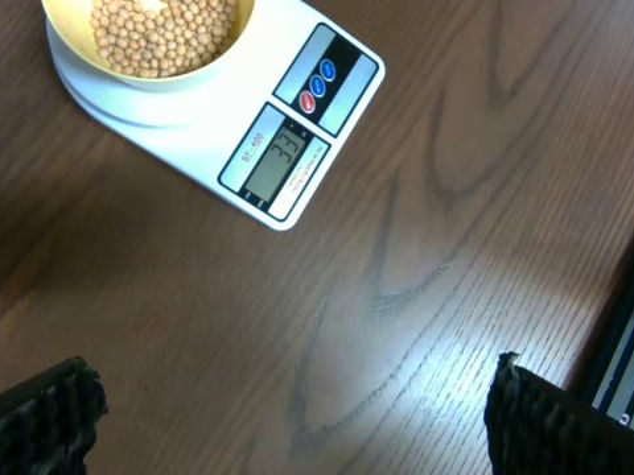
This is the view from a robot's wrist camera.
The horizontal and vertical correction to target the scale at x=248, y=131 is 34 millimetres to the left and 7 millimetres up.
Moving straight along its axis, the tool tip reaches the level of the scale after 230 millimetres.
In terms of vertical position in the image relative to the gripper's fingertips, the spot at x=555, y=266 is further up.
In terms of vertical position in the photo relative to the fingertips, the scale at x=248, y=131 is further up.
